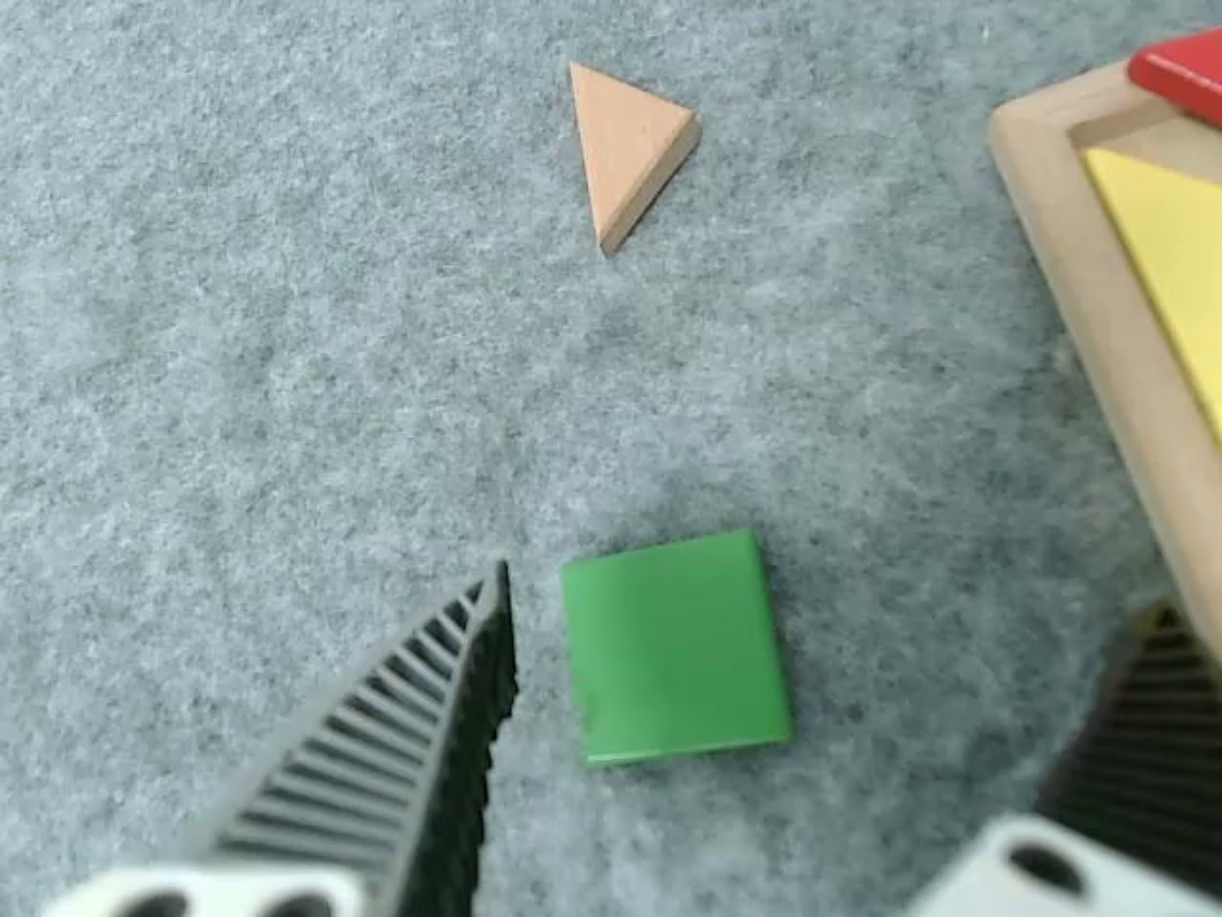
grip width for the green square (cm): 4
